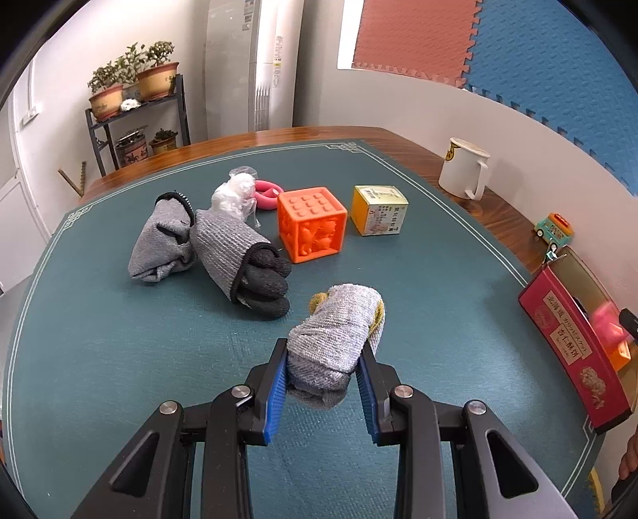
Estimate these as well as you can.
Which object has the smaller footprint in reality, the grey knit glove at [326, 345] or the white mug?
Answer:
the grey knit glove
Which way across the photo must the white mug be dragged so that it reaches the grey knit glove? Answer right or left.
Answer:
left
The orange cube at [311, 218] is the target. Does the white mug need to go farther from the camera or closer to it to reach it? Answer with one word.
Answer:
closer
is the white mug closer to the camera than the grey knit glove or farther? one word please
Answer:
farther
